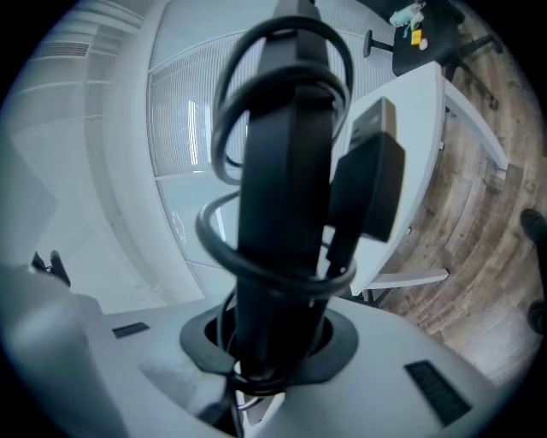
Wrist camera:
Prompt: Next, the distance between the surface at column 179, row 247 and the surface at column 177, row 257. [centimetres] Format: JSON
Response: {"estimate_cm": 22.4}

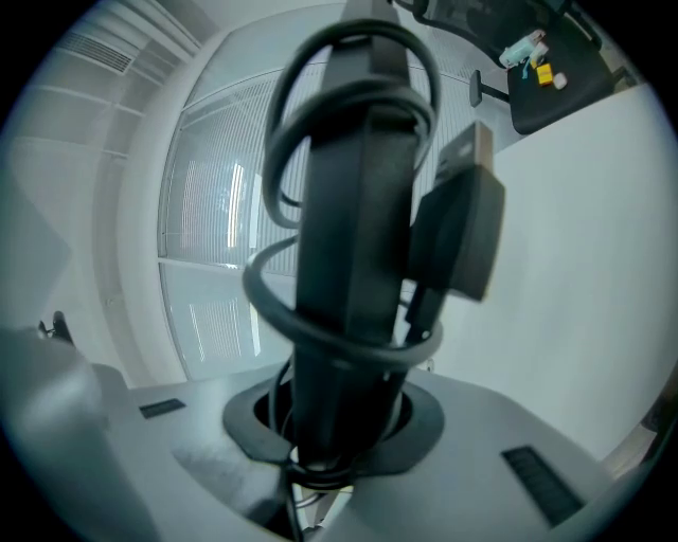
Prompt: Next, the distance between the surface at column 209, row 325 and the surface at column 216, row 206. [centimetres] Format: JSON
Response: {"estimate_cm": 62.6}

